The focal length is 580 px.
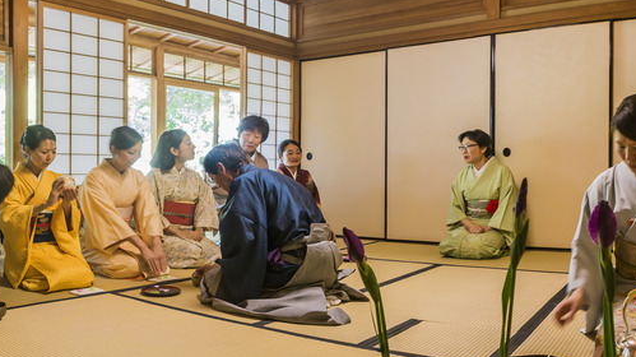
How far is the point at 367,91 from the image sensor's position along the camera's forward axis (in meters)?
6.85

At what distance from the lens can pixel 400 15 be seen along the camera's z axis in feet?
21.6

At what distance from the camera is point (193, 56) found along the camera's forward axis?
922 cm

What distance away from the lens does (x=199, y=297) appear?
11.2 feet

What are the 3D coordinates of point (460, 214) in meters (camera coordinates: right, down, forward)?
(1.37, 0.35, 5.71)

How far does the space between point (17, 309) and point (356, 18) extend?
16.7 ft

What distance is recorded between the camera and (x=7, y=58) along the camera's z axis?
4428 millimetres

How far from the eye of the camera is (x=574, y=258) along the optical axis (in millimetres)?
2322

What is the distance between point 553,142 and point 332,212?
2633mm

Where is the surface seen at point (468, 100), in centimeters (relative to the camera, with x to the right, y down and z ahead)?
(159, -84, 625)

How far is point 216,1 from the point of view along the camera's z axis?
623cm

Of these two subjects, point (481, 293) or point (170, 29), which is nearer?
point (481, 293)

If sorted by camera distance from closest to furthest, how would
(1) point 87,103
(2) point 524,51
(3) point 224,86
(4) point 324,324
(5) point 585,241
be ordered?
1. (5) point 585,241
2. (4) point 324,324
3. (1) point 87,103
4. (2) point 524,51
5. (3) point 224,86

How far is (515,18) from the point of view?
5936mm

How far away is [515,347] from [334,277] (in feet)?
3.62

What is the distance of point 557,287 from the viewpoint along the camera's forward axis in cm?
399

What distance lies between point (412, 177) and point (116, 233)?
3564mm

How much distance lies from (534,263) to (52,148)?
3990 mm

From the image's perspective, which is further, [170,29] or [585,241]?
[170,29]

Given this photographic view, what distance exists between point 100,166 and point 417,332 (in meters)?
2.68

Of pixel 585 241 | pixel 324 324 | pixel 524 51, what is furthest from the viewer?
pixel 524 51

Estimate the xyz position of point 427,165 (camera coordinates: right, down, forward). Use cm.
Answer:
(120, -15, 648)

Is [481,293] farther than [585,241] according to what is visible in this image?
Yes
